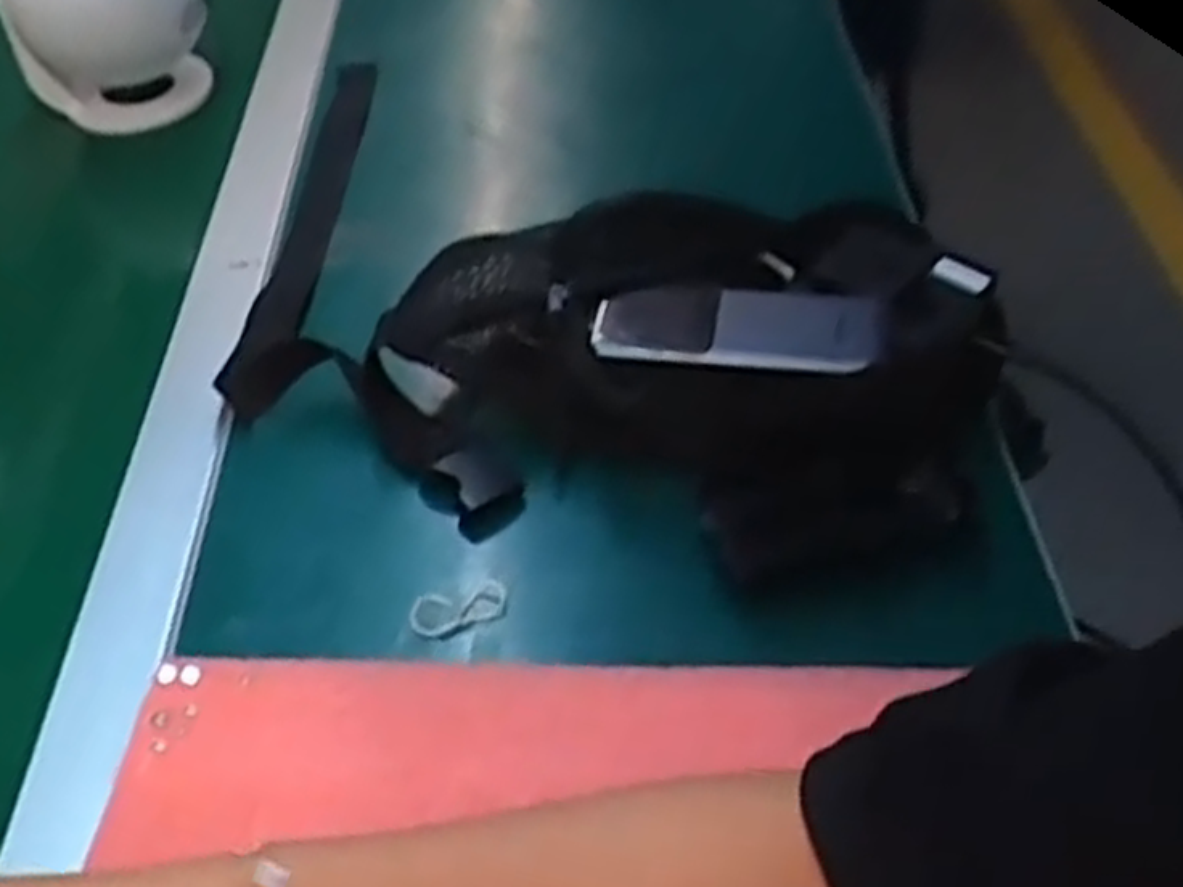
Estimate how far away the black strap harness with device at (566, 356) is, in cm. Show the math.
Edges: (251, 303), (969, 502)
Real size ~ 33.3 cm
Size in pixels = sqrt((969 - 251)**2 + (502 - 303)**2) = 745 px
Focal length ~ 1230 px
Depth = focal length * real size / size in pixels = 1230 * 33.3 / 745 = 55.0 cm
